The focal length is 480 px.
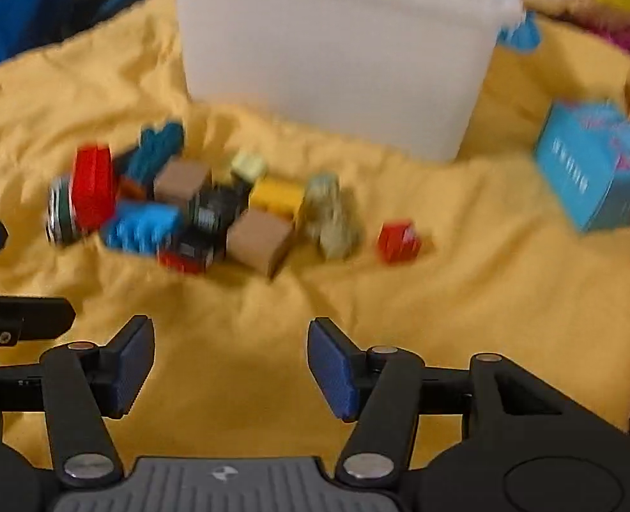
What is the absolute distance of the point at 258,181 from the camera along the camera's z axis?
0.978 ft

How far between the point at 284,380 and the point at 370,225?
127 millimetres

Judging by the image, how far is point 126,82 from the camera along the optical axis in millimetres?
380

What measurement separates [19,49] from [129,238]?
54.9cm

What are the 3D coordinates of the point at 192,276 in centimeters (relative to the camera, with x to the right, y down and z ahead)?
(-7.2, 1.3, 27.5)

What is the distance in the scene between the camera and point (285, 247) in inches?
10.95

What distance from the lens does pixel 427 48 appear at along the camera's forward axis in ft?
0.972

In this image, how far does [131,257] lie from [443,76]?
0.794 ft

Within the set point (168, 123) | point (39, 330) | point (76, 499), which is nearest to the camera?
point (76, 499)

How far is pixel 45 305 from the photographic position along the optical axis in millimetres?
161

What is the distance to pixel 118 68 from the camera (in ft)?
1.300

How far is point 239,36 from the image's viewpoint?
333 mm

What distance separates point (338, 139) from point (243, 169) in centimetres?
9.9

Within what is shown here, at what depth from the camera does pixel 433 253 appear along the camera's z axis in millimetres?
307

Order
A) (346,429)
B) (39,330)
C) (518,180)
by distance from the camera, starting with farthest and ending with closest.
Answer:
(518,180) → (346,429) → (39,330)

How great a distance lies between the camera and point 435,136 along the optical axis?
0.349 metres

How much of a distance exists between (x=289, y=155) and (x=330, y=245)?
9.2 centimetres

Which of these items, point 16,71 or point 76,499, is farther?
point 16,71

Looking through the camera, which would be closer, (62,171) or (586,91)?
(62,171)

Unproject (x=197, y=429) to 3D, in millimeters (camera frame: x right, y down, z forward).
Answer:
(-54, 85, 215)

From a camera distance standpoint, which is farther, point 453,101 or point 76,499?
point 453,101

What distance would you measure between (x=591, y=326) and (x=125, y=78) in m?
0.427

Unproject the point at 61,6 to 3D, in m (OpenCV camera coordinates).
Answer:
(-0.449, -0.454, 0.687)
